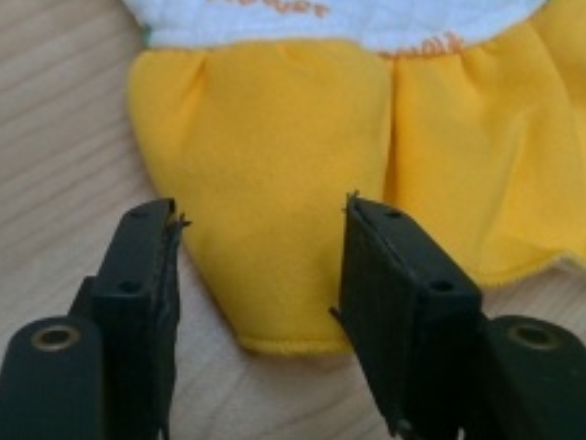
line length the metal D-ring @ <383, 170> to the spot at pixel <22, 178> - No metal D-ring in this image
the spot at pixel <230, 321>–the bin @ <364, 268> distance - Not in frame
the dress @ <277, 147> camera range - 11.9 cm
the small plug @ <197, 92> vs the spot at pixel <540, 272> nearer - Small plug not found
